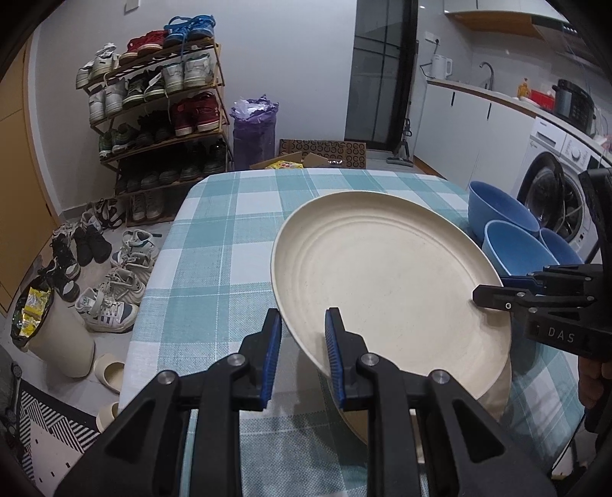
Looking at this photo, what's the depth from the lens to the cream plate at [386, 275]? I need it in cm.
Approximately 17.4 centimeters.

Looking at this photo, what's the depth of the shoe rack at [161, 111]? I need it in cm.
Approximately 79.4 centimeters.

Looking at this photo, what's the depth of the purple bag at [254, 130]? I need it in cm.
Approximately 81.3 centimeters.

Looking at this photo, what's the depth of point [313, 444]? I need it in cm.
Approximately 13.7 centimeters.

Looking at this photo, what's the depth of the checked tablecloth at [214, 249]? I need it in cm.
Approximately 29.9 centimeters.

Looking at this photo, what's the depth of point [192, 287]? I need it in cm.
Approximately 24.7 centimeters.

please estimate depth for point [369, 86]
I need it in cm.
Approximately 153.9 centimeters.

